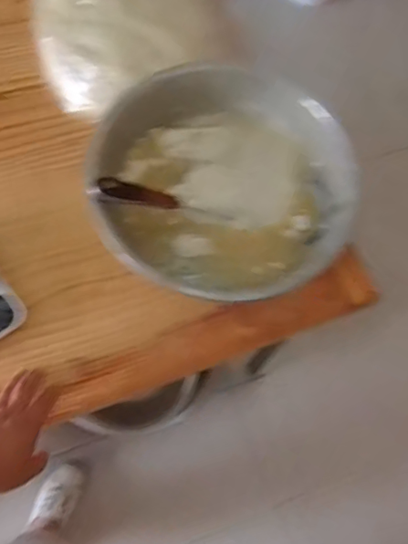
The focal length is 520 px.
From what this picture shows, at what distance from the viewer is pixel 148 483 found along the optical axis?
1.17 metres

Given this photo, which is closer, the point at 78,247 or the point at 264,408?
the point at 78,247

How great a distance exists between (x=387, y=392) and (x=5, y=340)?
4.540ft

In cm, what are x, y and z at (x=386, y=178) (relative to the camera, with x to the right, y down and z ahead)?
(60.3, -30.8, 172.2)

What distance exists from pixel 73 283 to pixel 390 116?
1.37 m

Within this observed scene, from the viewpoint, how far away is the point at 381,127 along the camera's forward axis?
1695mm

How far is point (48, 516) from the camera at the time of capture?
1089 millimetres

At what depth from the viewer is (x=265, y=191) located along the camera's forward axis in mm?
690

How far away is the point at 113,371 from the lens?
25.17 inches

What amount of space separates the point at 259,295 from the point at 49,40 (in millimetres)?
474

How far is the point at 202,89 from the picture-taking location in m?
0.71

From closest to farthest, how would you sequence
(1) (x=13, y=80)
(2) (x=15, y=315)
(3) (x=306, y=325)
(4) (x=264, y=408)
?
(2) (x=15, y=315)
(3) (x=306, y=325)
(1) (x=13, y=80)
(4) (x=264, y=408)

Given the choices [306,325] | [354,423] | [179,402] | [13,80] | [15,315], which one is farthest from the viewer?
[354,423]

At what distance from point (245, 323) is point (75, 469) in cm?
69.8

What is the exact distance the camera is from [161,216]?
66.7 cm

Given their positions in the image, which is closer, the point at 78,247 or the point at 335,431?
the point at 78,247

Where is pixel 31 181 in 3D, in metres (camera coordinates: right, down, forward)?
(-0.234, -0.123, 0.710)

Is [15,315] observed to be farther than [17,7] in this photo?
No

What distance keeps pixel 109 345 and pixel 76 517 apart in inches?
26.89

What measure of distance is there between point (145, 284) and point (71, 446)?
0.66m

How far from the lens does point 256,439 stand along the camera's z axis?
117.8cm

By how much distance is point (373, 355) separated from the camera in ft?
5.71

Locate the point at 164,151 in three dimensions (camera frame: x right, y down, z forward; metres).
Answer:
(-0.053, -0.163, 0.706)
